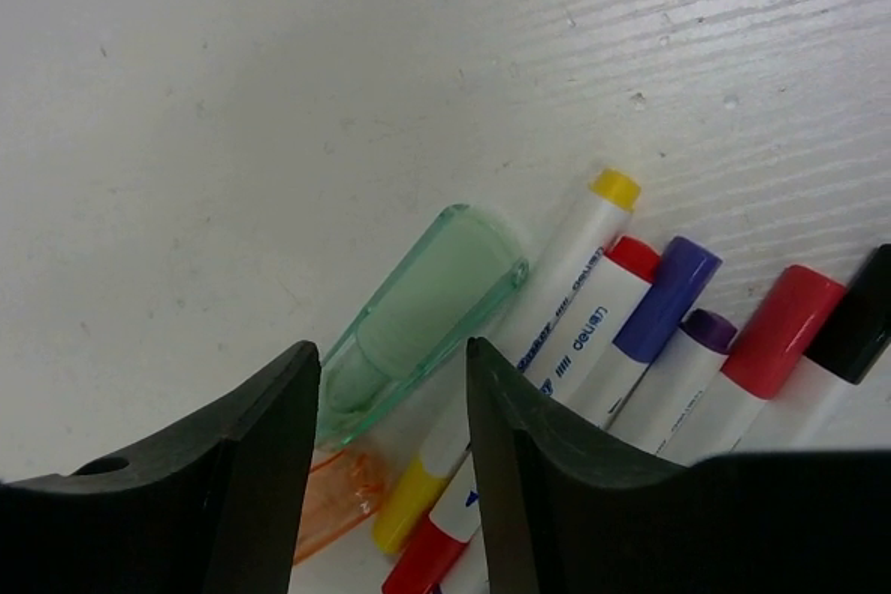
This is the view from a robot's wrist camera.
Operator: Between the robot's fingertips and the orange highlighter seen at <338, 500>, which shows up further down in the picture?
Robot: In the picture, the orange highlighter seen at <338, 500> appears further down.
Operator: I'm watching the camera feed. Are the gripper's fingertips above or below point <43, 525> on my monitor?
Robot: In the photo, the gripper's fingertips are above point <43, 525>.
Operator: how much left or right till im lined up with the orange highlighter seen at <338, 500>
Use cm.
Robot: Roughly 1.7 centimeters to the left.
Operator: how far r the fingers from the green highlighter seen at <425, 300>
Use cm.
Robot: 1.6 centimeters away.
